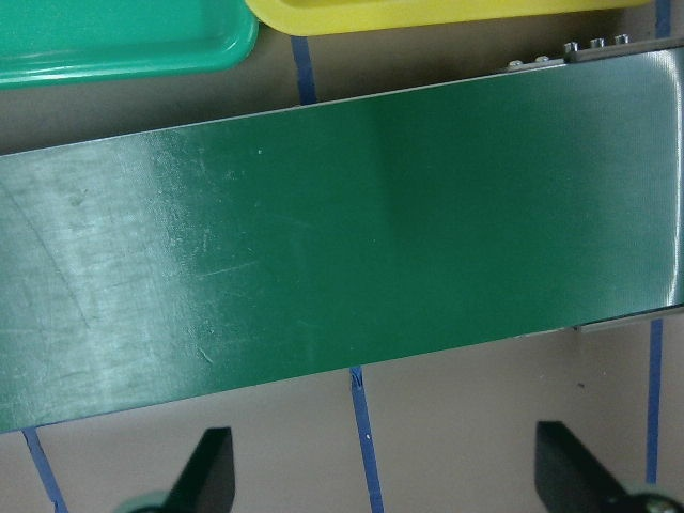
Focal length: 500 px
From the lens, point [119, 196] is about 258 mm away.
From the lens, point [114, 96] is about 306 mm away.
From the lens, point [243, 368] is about 289 mm away.
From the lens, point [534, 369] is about 385 mm away.
